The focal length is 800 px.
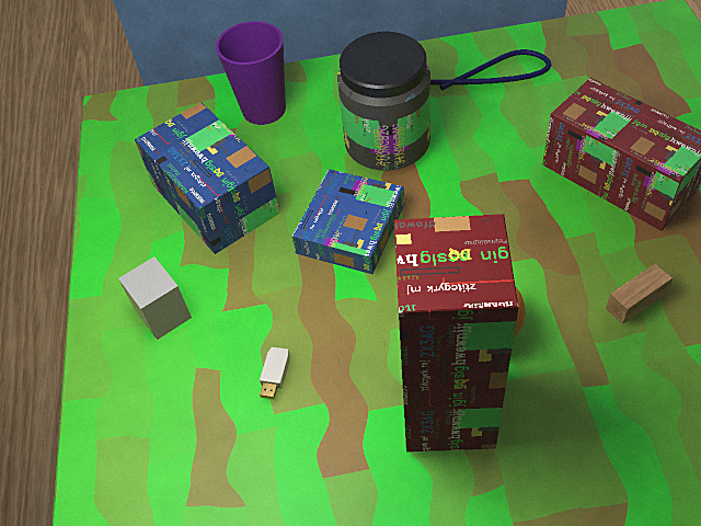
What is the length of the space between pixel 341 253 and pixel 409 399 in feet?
0.67

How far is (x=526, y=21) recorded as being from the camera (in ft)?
4.51

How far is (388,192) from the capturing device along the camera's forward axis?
2.485ft

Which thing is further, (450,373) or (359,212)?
(359,212)

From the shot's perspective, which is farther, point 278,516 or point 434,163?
point 434,163

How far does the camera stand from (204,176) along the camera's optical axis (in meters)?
0.73

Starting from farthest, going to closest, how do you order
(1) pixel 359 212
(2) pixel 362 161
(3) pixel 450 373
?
(2) pixel 362 161 → (1) pixel 359 212 → (3) pixel 450 373

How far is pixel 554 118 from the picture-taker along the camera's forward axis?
745 mm

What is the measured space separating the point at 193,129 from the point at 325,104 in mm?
170

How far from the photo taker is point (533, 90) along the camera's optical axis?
2.842 ft

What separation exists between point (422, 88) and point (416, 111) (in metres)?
0.02

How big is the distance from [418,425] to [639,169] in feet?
1.02

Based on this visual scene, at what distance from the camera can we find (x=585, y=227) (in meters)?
0.75

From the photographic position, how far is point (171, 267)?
0.76m

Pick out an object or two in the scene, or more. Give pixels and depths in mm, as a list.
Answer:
- block (639, 294): 672 mm
- box (624, 152): 709 mm
- cup (259, 76): 805 mm

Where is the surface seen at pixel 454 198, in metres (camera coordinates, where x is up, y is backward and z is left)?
(0.063, -0.783, -0.101)

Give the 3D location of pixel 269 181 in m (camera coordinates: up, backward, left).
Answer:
(0.076, -0.749, 0.075)

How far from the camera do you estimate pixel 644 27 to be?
0.91m
